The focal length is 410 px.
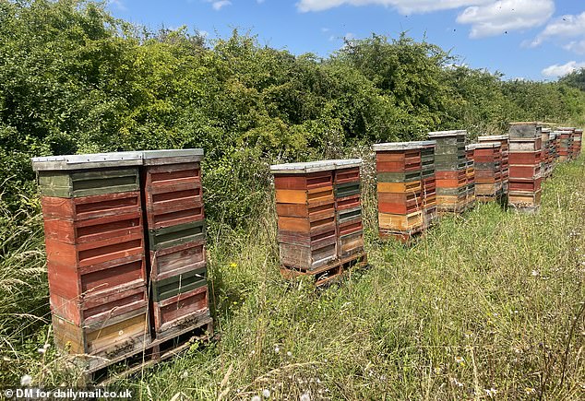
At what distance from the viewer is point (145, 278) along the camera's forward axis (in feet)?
10.2

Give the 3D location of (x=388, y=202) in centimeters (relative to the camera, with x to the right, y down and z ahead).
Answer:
(142, 3, 617)

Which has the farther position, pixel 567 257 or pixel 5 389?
pixel 567 257

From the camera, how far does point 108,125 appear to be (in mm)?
6324

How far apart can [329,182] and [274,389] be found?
279 cm

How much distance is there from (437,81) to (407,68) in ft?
8.02

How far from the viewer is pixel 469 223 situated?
6.89 m

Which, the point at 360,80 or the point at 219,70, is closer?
the point at 219,70

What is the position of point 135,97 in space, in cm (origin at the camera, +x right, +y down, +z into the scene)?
(-272, -179, 718)

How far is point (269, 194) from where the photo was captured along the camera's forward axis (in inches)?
267

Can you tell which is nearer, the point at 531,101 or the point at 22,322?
the point at 22,322

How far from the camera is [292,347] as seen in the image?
305 cm

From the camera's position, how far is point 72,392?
2.30m

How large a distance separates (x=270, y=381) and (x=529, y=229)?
4.46m

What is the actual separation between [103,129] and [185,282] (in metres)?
3.68

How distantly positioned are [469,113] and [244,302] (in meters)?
15.2

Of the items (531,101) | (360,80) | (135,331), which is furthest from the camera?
(531,101)

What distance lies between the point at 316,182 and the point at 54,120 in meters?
3.25

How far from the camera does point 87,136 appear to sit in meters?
5.09

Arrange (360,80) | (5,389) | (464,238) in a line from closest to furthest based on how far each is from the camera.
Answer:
1. (5,389)
2. (464,238)
3. (360,80)

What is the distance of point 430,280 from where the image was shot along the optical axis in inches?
151

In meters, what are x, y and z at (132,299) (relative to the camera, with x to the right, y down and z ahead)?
(-1.17, 0.72, 3.02)

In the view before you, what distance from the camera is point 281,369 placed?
8.81 feet
